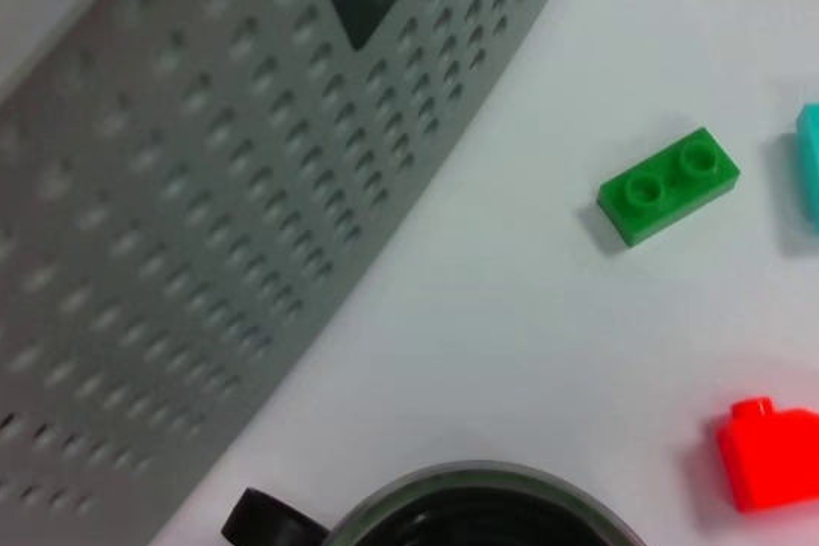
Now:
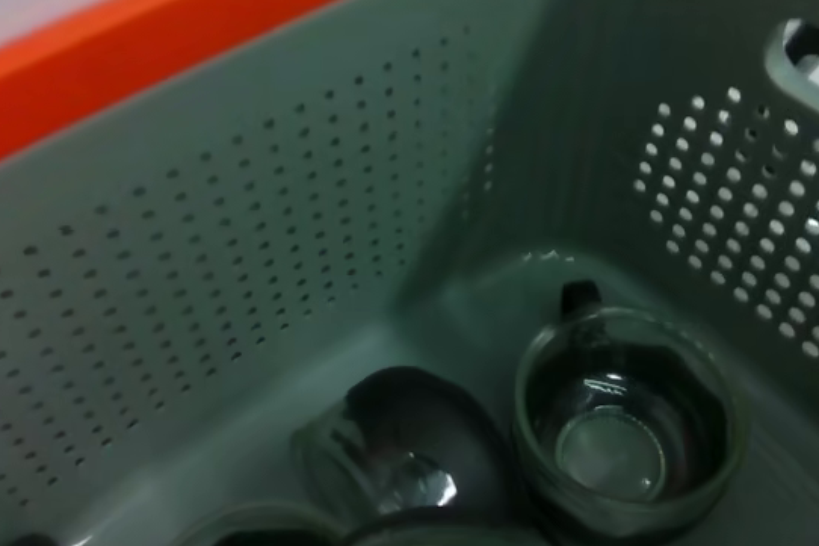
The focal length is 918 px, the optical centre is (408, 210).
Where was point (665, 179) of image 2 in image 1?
out of view
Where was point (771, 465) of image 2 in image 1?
out of view
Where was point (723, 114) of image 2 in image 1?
out of view
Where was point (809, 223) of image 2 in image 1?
out of view
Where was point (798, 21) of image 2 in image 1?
out of view
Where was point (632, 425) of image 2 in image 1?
out of view
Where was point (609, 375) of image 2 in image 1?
out of view
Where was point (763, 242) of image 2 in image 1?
out of view
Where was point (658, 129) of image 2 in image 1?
out of view
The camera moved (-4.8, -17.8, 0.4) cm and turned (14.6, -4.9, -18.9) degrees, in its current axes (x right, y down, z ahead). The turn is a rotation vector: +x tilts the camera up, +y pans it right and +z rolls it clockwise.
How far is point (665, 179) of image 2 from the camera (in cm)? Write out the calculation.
Match in image 1: out of view, so can't triangulate
Depth ≈ 32.7 cm
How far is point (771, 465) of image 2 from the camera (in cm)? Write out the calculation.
Match in image 1: out of view, so can't triangulate
Depth ≈ 32.8 cm
